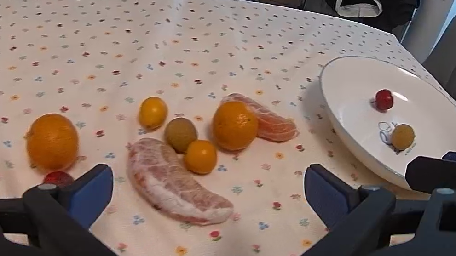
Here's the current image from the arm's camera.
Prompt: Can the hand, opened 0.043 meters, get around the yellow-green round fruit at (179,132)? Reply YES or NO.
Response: YES

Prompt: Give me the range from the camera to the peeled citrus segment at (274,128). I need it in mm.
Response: The depth is 292 millimeters.

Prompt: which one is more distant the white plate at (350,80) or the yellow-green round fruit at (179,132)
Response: It would be the white plate.

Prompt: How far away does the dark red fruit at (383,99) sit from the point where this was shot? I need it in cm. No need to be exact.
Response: Roughly 36 centimeters.

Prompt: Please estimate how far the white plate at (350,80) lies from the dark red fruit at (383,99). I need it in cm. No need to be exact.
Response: I get 5 centimeters.

